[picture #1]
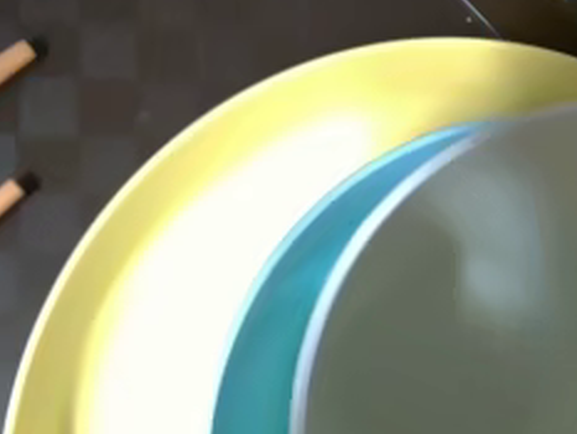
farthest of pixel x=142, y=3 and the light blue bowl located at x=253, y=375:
Pixel x=142, y=3.
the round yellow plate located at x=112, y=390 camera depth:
6.5 in.
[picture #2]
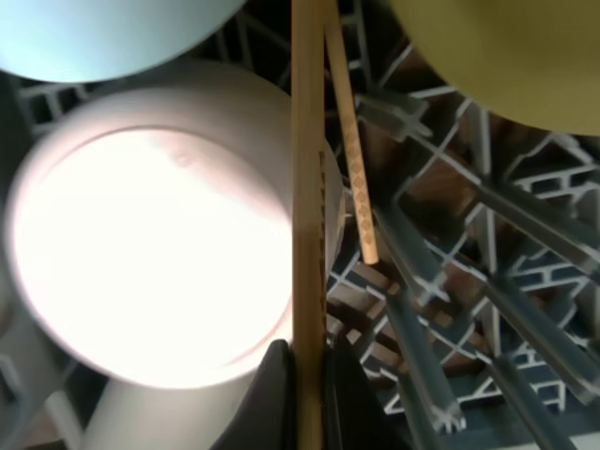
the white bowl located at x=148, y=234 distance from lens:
5.0 in.
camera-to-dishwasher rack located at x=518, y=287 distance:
8.5 in.
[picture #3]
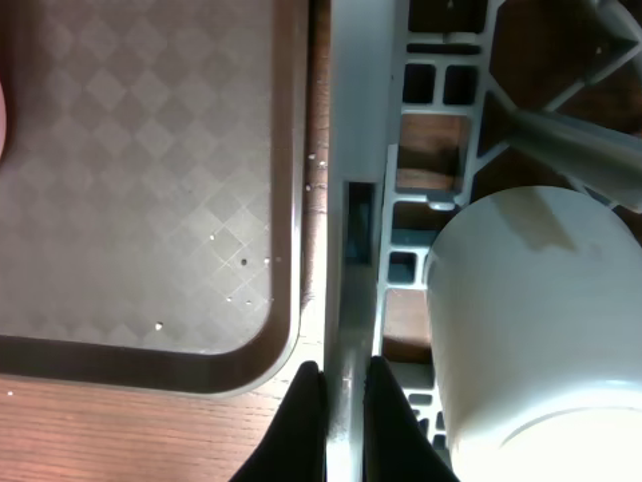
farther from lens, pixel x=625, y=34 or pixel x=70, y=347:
Pixel x=70, y=347.
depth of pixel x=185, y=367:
8.2 in.
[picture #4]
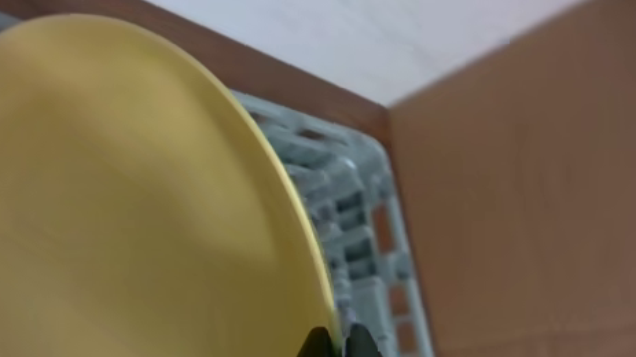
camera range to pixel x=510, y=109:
24.9 in.
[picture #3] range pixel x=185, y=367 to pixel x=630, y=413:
7.1 in.
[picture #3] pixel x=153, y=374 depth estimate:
8.2 in.
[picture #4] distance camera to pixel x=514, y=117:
24.6 in.
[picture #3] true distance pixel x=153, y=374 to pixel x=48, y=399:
3.0 in.
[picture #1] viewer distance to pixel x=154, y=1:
7.2 in.
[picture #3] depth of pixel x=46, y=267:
7.9 in.
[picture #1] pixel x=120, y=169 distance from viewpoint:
7.0 in.
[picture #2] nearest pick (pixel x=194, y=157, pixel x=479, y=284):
Pixel x=194, y=157.
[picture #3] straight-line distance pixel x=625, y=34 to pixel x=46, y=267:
9.6 in.
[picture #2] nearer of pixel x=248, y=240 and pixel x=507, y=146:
Pixel x=248, y=240.
